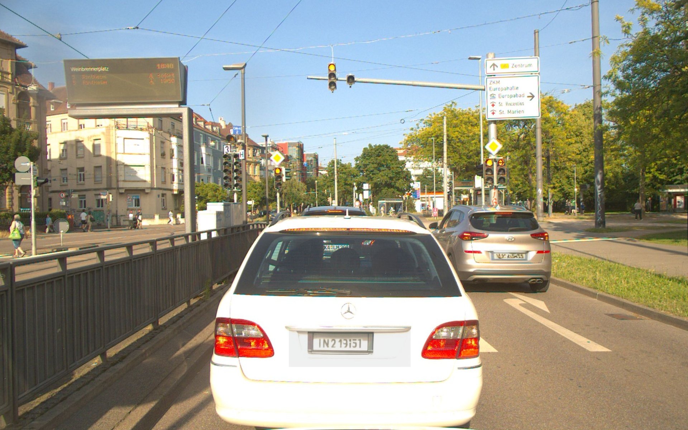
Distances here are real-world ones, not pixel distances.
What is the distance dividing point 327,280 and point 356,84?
16.3 m

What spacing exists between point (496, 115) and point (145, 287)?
50.0ft

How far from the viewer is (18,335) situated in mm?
3564

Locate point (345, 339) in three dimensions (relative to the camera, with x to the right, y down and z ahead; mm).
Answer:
(-20, 690, 3266)

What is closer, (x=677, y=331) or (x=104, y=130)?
(x=677, y=331)

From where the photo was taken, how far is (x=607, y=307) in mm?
9391

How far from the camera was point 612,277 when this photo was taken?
11.8m

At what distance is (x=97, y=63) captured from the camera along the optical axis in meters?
8.30

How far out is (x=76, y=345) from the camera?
4398 mm

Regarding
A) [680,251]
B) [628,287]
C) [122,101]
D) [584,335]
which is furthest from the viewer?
[680,251]

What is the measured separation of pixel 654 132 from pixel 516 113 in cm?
729

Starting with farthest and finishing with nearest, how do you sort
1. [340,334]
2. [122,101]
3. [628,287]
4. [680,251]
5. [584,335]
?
[680,251] > [628,287] > [122,101] > [584,335] > [340,334]

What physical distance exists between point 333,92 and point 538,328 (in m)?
12.9

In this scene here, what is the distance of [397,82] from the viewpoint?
63.1ft

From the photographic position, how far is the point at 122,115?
8.34 metres

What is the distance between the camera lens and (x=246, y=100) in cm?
1382

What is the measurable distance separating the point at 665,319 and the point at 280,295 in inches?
280

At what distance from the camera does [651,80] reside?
842 inches

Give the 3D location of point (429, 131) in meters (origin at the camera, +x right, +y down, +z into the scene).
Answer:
(9.44, -9.02, 68.42)

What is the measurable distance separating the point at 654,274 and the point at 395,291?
995 centimetres

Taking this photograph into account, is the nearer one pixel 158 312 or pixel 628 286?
pixel 158 312

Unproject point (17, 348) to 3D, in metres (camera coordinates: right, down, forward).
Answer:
(-2.03, 0.79, 3.53)

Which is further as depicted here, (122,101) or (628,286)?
(628,286)
